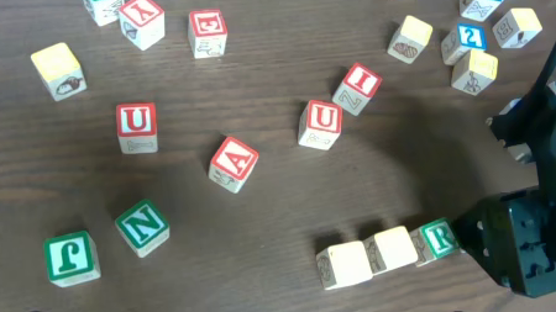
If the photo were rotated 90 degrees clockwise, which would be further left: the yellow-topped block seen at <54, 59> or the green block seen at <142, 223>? The green block
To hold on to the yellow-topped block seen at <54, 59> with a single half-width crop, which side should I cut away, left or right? Right
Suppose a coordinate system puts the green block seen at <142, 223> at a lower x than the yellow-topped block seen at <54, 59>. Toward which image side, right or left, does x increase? Left
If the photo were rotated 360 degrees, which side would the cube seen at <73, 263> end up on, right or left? Left
